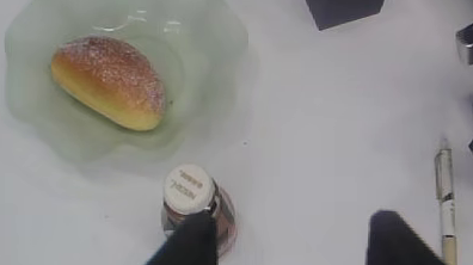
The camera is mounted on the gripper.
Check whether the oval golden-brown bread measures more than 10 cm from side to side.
No
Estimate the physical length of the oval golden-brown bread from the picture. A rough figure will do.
11 cm
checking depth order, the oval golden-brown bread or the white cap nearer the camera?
The white cap
